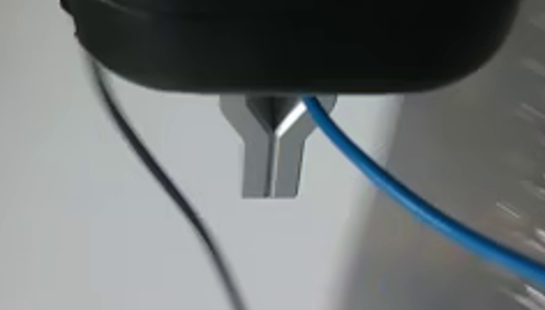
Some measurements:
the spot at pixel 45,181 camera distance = 30.9cm.
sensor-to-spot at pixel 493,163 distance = 25.8cm.
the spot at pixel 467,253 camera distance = 24.6cm.
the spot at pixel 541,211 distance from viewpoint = 24.6cm.
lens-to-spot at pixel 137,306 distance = 27.0cm.
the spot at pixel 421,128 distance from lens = 27.2cm.
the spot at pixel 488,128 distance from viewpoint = 26.5cm.
